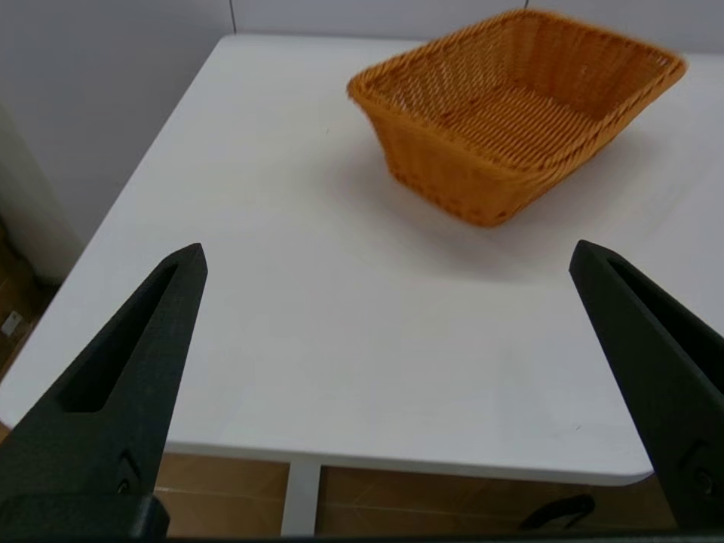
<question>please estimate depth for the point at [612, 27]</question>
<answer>approximately 66.3 cm</answer>
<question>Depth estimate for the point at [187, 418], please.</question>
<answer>approximately 29.6 cm</answer>
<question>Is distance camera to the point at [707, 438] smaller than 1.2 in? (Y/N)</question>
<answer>N</answer>
